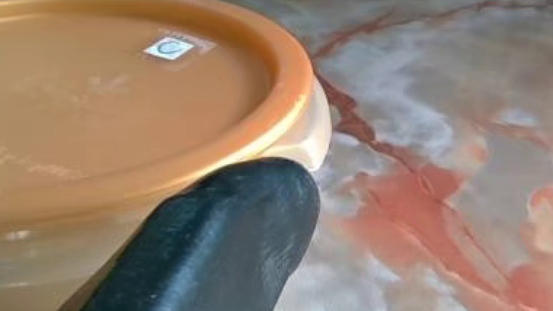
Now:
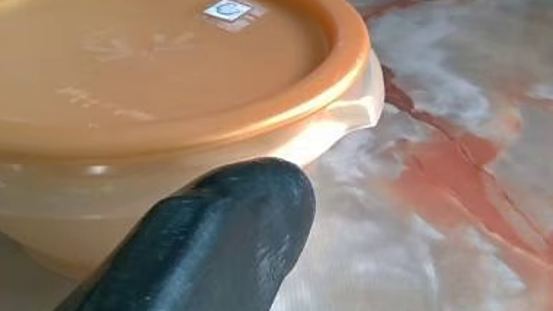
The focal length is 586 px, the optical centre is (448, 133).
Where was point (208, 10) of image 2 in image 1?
[149, 49]
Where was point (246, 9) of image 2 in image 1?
[189, 47]
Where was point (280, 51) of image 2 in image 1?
[220, 92]
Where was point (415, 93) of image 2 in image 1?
[377, 123]
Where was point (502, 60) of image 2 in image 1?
[469, 85]
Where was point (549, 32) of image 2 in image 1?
[519, 54]
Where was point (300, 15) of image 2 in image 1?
[245, 52]
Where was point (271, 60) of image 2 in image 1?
[209, 102]
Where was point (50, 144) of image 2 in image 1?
out of view
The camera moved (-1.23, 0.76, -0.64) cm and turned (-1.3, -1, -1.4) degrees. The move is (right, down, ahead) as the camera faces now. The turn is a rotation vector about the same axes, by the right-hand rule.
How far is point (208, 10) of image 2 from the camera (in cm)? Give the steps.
Match in image 1: (149, 49)
Lens distortion: small
Without the rotation = (149, 49) rotated by (1.3, 1, 1.4) degrees = (163, 29)
Disparity in x = 163 - 208 = -45 px
Pixels from centre = 163 - 448 = -285 px
Depth = (focal length · move right - pixels from centre · move ahead) / disparity = (586 · (-1.23) - (-285) · (-0.64)) / (-45) = (-720.78 - 182.4) / (-45) = -903.18 / (-45) = 20.1 cm
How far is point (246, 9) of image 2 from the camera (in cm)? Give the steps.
Match in image 1: (189, 47)
Lens distortion: small
Without the rotation = (189, 47) rotated by (1.3, 1, 1.4) degrees = (203, 28)
Disparity in x = 203 - 246 = -43 px
Pixels from centre = 203 - 448 = -245 px
Depth = (focal length · move right - pixels from centre · move ahead) / disparity = (586 · (-1.23) - (-245) · (-0.64)) / (-43) = (-720.78 - 156.8) / (-43) = -877.58 / (-43) = 20.4 cm
